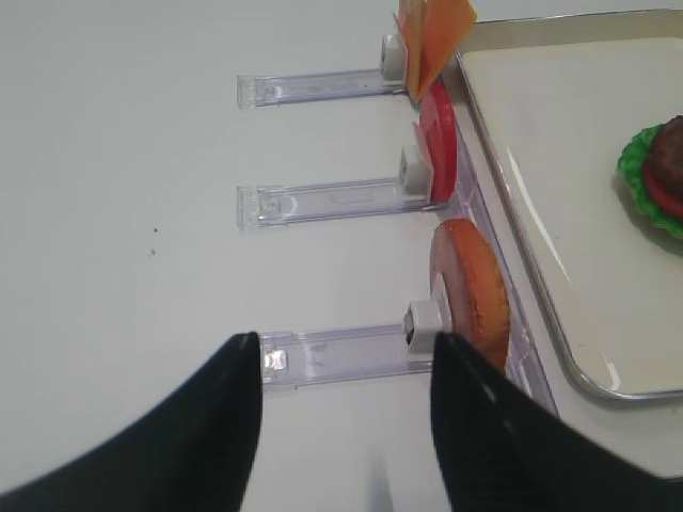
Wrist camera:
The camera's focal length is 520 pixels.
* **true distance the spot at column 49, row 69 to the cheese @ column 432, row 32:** 0.370 metres.
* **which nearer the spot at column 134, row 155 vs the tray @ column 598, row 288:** The tray @ column 598, row 288.
